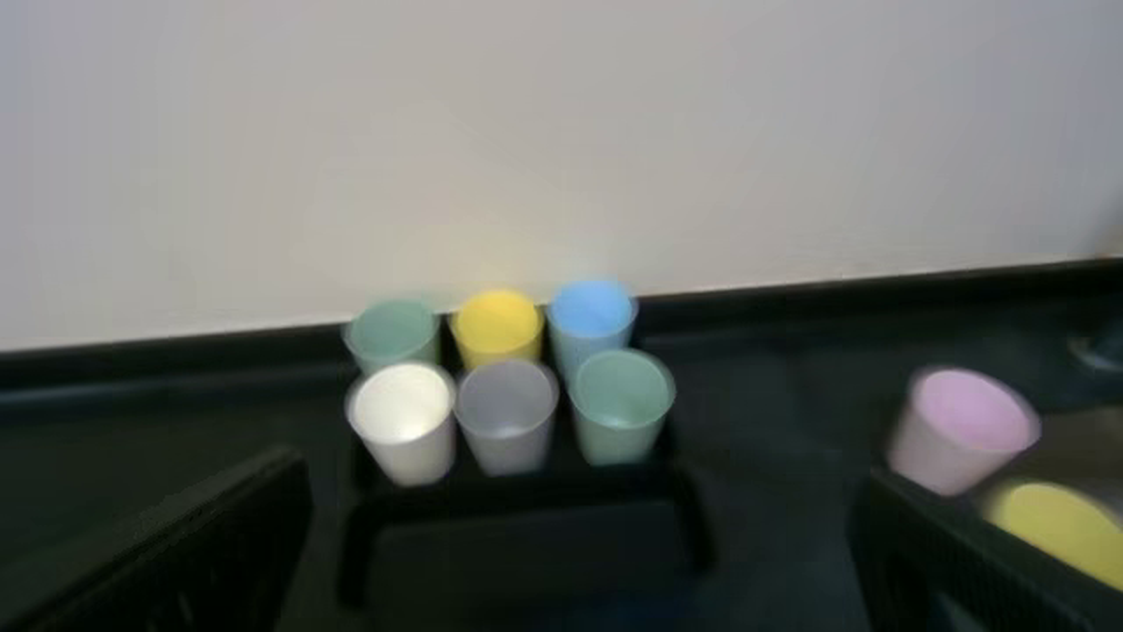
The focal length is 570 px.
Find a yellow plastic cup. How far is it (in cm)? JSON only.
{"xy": [497, 322], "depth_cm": 51.3}
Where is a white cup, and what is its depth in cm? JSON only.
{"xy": [399, 401], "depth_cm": 44.9}
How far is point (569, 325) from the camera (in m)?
0.52
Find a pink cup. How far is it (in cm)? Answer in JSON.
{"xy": [969, 427], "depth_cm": 44.4}
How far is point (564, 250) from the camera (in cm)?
50.9
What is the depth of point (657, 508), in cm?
46.1
